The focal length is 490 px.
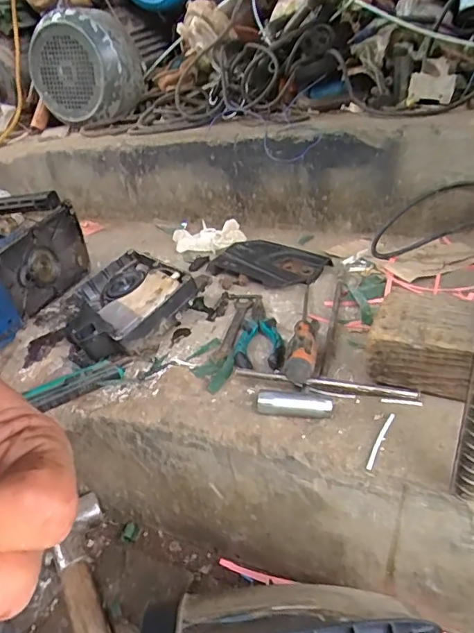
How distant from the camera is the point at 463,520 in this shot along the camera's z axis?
38.8 centimetres

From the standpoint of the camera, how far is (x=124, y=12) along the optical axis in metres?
1.312

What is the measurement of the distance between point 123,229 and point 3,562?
1.024 metres

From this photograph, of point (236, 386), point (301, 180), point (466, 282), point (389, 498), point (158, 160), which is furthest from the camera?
point (158, 160)

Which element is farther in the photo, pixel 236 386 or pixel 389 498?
pixel 236 386

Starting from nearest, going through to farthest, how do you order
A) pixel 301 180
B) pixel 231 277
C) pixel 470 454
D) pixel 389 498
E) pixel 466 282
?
pixel 470 454
pixel 389 498
pixel 466 282
pixel 231 277
pixel 301 180

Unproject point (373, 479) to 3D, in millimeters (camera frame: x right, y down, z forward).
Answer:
(115, 137, 413)

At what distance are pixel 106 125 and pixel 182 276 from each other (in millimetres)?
779

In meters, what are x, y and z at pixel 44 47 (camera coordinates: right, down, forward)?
(-0.472, -0.656, 1.199)

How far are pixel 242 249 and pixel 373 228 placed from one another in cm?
23.8

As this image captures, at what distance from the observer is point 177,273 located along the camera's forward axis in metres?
0.658

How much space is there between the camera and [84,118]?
123.1cm

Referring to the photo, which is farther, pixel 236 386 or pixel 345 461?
pixel 236 386

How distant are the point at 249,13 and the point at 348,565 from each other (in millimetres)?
1305

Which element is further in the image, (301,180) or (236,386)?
(301,180)

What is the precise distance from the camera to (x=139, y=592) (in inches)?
20.92

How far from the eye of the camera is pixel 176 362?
594mm

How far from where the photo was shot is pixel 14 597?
14.5 cm

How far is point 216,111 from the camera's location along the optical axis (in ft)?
3.400

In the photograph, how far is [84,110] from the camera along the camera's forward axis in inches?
48.63

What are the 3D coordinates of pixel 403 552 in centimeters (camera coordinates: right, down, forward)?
(14.8, 20.9, 43.5)

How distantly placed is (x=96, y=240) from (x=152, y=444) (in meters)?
0.699

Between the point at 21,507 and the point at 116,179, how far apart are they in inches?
40.67
